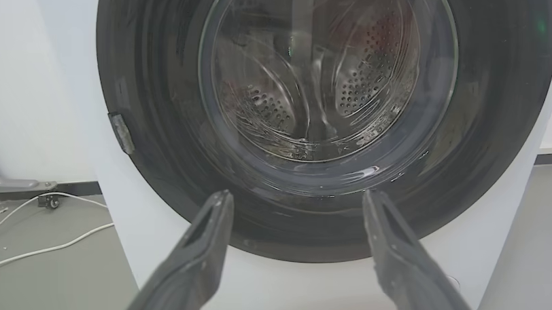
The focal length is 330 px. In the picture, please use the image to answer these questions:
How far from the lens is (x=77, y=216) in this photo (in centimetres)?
106.9

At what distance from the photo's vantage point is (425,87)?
0.433m

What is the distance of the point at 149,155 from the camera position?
405 mm

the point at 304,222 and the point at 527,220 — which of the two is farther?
the point at 527,220

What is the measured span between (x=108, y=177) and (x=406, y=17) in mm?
429

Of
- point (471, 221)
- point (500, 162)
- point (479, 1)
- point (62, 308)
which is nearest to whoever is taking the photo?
point (479, 1)

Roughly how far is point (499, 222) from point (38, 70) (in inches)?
45.78

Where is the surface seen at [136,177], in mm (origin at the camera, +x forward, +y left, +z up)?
(453, 181, -30)

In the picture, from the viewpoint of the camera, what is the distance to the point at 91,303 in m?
0.750

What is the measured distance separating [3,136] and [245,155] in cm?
98.3

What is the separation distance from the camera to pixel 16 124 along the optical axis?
3.430 ft

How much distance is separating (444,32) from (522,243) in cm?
70.3

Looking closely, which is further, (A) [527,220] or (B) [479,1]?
(A) [527,220]

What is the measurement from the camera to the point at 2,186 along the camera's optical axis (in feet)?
3.637

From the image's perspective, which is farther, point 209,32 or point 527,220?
point 527,220

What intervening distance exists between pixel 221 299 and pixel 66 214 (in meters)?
0.770

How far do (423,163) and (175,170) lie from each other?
0.315 meters

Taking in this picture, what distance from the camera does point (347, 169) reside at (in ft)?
1.588

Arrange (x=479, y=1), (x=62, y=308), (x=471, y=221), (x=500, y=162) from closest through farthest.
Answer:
(x=479, y=1), (x=500, y=162), (x=471, y=221), (x=62, y=308)

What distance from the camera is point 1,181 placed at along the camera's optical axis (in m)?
1.110

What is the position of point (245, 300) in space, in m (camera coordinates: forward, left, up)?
(0.563, 0.053, -0.251)

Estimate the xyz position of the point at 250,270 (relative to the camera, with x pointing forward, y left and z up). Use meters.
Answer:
(0.529, 0.041, -0.185)

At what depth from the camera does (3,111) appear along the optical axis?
102.7 centimetres
